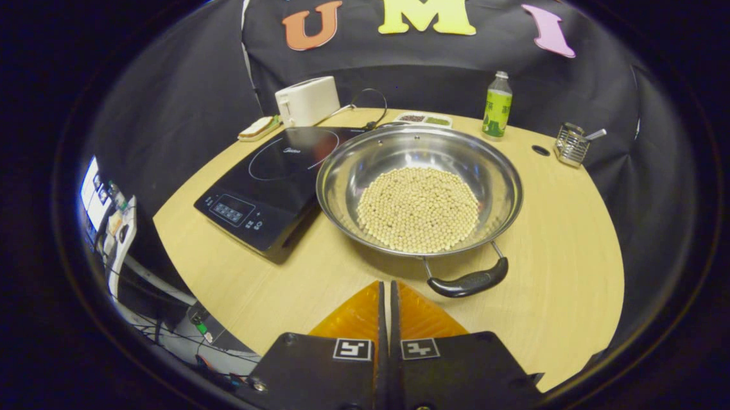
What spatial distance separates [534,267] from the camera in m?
0.192

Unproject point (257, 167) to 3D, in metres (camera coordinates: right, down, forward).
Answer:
(-0.220, -0.085, 0.369)

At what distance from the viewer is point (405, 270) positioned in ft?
0.776

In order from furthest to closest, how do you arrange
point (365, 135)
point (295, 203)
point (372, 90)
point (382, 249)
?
point (372, 90), point (365, 135), point (295, 203), point (382, 249)

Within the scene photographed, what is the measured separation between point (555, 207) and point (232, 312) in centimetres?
55.8

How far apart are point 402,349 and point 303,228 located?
0.890 ft

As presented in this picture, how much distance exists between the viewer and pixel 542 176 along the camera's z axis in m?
0.311

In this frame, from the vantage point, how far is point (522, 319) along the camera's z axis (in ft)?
0.485

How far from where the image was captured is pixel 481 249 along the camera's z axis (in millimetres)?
234

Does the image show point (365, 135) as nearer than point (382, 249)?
No

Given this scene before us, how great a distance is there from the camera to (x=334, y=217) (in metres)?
0.219

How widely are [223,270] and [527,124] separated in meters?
0.979

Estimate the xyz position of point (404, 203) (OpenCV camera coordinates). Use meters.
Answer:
(0.059, -0.003, 0.302)

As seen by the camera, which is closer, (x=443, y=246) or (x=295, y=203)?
(x=443, y=246)

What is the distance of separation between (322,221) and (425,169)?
0.654 ft

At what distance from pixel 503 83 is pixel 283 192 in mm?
531

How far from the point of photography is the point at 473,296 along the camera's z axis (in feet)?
0.628

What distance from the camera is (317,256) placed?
0.270 m

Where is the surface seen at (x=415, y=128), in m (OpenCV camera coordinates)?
(0.088, -0.157, 0.336)

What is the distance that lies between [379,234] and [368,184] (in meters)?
0.107

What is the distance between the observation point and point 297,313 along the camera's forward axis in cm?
21.0

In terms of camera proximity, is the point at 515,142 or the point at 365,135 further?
the point at 515,142

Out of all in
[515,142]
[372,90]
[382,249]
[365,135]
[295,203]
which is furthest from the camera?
[372,90]
